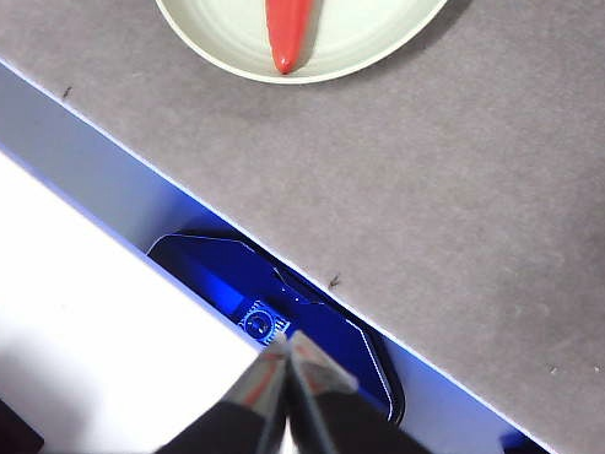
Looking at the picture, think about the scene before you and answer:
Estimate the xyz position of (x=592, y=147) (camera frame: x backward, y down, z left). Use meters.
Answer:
(-0.309, -0.043, -0.158)

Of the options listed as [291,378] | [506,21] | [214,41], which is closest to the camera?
[291,378]

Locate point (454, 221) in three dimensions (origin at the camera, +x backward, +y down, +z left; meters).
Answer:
(-0.318, -0.003, -0.087)

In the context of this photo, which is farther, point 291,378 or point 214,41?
point 214,41

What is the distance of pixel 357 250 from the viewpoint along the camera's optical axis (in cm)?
32.7

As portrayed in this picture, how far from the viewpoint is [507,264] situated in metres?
0.311

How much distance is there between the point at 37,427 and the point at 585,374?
0.334m

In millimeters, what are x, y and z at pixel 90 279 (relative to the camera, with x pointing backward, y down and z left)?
(-354, 34, 137)

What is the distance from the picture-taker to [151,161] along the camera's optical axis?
1.163 feet

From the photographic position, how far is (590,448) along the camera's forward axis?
0.293 metres

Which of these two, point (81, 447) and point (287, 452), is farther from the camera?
point (81, 447)

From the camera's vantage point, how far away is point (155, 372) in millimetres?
341

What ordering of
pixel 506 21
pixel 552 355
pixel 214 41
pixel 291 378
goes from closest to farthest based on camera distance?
pixel 291 378 → pixel 552 355 → pixel 506 21 → pixel 214 41

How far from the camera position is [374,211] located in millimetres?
328

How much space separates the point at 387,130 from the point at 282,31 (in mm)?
85

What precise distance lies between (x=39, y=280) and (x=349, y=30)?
0.833 feet

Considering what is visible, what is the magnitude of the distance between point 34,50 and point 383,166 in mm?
250

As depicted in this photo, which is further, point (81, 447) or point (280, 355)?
point (81, 447)

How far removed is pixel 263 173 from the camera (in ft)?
1.123

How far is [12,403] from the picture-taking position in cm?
35.8

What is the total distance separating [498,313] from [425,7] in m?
0.176

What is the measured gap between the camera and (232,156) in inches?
13.66

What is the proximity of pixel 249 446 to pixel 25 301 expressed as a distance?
0.331 meters
